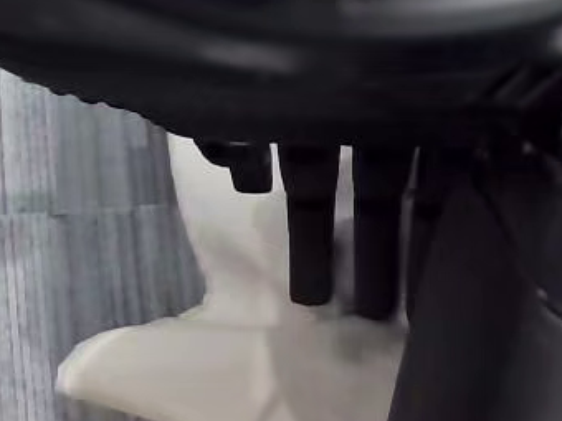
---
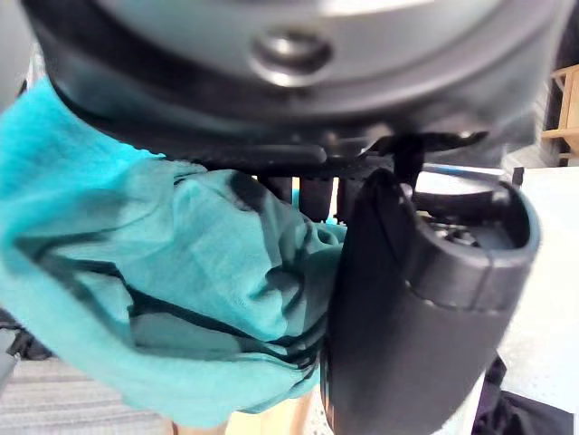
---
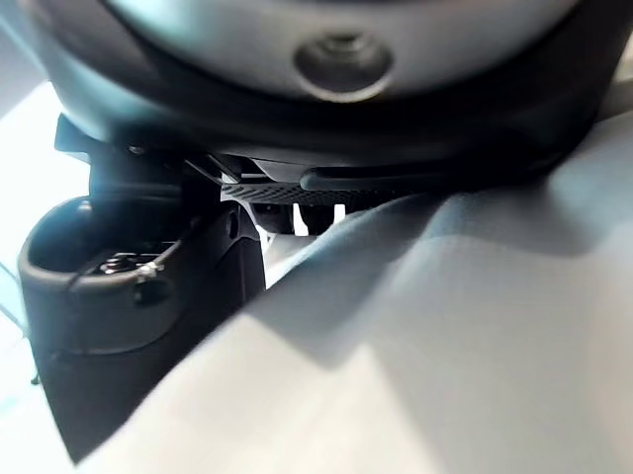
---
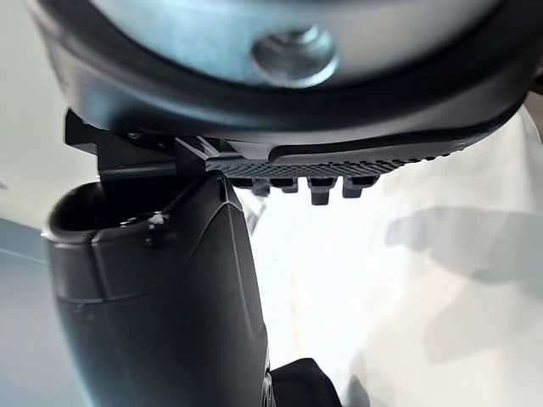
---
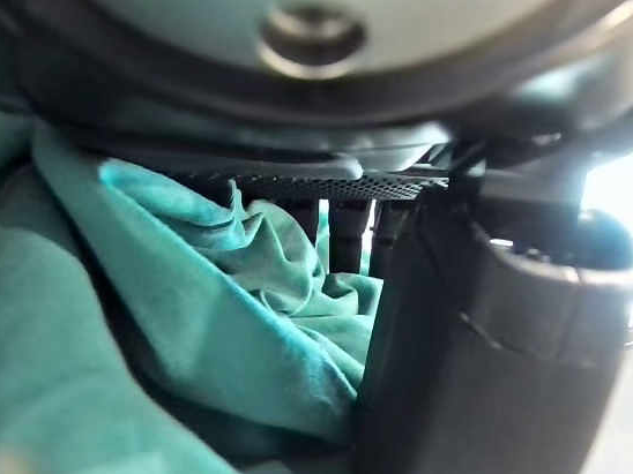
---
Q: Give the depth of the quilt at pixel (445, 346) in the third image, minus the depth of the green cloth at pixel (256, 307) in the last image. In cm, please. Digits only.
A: -2
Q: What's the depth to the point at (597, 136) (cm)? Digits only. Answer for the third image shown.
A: 6
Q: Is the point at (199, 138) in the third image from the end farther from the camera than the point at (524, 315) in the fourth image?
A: No.
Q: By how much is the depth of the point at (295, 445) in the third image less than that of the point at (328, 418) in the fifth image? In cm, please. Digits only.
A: 3
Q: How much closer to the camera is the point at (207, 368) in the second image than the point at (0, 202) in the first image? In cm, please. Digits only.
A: 49
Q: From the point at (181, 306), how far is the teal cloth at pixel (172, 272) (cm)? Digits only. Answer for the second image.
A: 1
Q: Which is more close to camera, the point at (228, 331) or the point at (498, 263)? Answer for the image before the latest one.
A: point at (228, 331)
